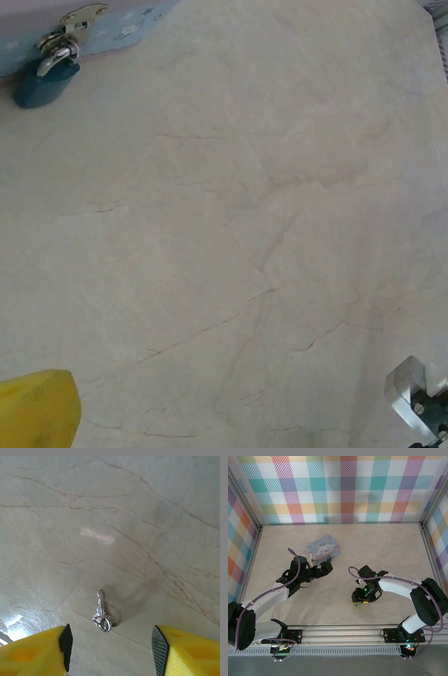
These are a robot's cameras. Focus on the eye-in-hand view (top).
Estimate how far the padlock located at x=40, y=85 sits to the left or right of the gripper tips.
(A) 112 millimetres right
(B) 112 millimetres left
(B) 112 millimetres left
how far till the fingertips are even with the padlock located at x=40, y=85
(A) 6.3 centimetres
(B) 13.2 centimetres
(B) 13.2 centimetres
